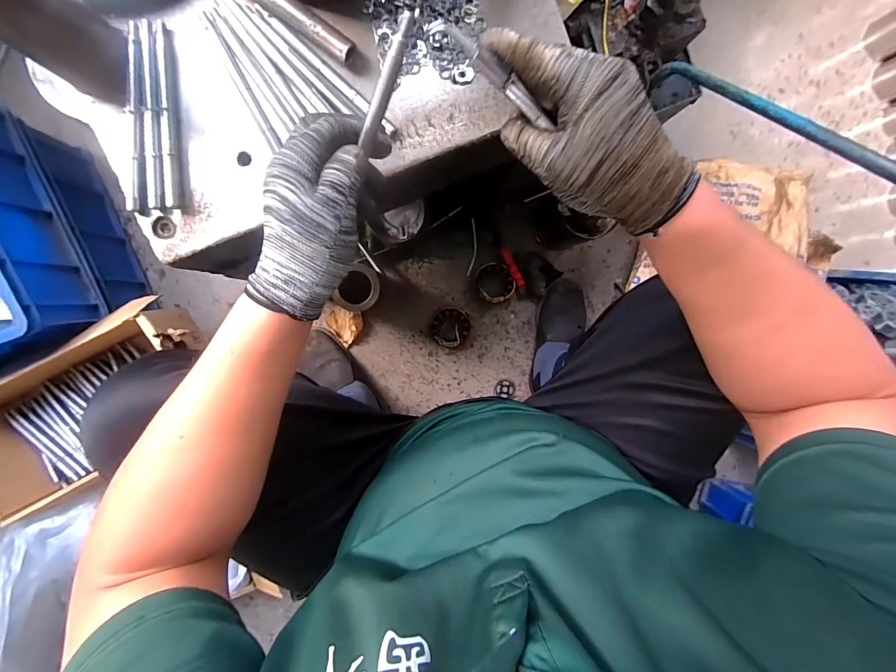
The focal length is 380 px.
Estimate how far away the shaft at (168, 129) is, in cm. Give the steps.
Opposite edges: (167, 28), (173, 210)
True span ≈ 16.7 cm
Apparent span = √((173 - 167)² + (210 - 28)²) = 182 px
Distance from the camera = focal length × true span / apparent span = 380 × 16.7 / 182 = 34.9 cm
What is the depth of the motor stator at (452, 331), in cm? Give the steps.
Opposite edges: (428, 328), (471, 328)
True span ≈ 9.3 cm
Apparent span = 471 - 428 = 43 px
Distance from the camera = focal length × true span / apparent span = 380 × 9.3 / 43 = 82.2 cm
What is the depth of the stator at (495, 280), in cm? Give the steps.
Opposite edges: (474, 284), (516, 284)
True span ≈ 8.9 cm
Apparent span = 516 - 474 = 42 px
Distance from the camera = focal length × true span / apparent span = 380 × 8.9 / 42 = 80.5 cm
